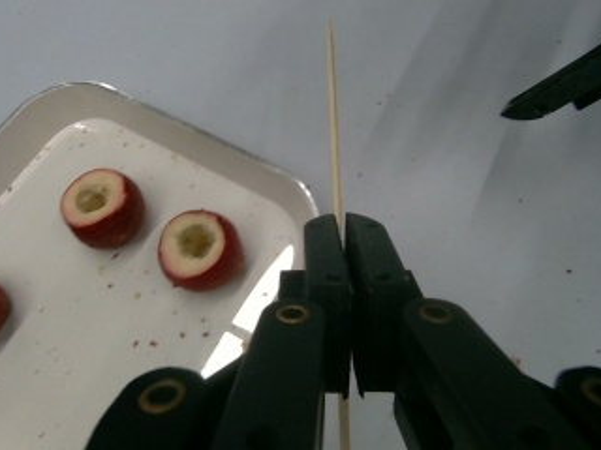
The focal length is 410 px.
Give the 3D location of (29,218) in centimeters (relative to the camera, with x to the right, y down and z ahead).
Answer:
(-11.9, -0.3, 17.5)

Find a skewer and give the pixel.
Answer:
[333, 113]

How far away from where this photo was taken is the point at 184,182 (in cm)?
17.7

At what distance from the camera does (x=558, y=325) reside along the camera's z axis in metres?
0.150

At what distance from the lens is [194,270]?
143 millimetres

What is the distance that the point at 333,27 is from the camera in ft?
0.692

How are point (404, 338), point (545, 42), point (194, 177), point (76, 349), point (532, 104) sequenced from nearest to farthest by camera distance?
1. point (404, 338)
2. point (532, 104)
3. point (76, 349)
4. point (194, 177)
5. point (545, 42)

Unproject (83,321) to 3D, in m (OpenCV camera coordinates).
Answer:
(-0.085, 0.038, 0.157)

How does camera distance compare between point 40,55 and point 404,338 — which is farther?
point 40,55

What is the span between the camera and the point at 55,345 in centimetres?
15.4

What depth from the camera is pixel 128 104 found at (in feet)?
0.582

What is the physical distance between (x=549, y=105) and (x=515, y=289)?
6.8cm

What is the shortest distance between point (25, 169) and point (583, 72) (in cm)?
22.2

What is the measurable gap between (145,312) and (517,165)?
0.166m

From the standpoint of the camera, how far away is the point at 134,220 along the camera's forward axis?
6.27 inches

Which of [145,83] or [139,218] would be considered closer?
[139,218]

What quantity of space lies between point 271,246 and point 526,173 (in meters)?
0.113

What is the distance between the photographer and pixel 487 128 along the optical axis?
0.183m
